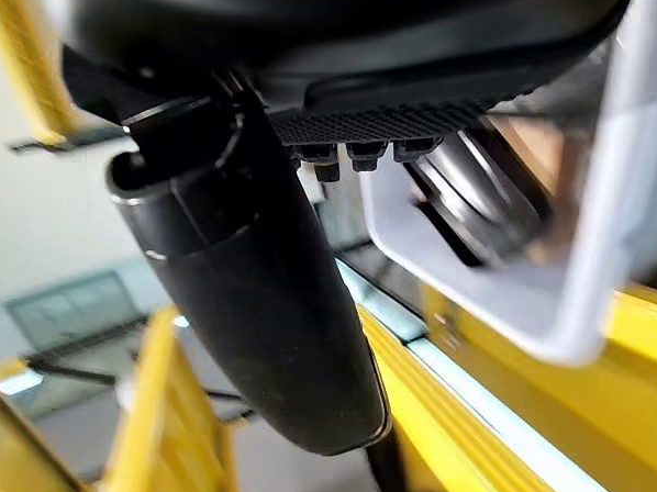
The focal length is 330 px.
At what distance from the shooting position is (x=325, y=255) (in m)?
0.07

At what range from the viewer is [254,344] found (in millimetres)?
69

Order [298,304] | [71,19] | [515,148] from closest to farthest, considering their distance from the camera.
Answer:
[71,19], [298,304], [515,148]

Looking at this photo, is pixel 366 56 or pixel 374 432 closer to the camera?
pixel 366 56

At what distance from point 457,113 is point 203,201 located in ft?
0.18

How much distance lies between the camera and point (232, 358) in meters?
0.07

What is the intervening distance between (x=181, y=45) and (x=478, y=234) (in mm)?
438

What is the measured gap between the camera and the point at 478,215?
425 mm

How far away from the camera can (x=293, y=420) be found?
0.278ft

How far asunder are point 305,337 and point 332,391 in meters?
0.02

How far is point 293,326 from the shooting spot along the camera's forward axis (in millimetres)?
69

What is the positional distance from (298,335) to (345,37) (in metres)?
0.06

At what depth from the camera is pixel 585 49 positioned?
56 mm

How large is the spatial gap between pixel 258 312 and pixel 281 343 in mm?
10

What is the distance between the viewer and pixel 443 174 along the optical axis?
1.474 ft

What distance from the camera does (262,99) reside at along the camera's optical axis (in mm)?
62

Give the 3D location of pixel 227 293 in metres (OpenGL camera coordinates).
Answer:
(-0.019, -0.009, -0.062)

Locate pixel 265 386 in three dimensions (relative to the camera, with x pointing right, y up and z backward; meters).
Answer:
(-0.015, -0.033, -0.077)

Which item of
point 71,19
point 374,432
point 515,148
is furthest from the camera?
point 515,148

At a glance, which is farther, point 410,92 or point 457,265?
point 457,265

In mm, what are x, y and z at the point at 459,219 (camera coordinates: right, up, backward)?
(177, 36, -447)

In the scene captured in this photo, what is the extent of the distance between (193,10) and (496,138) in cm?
41.7
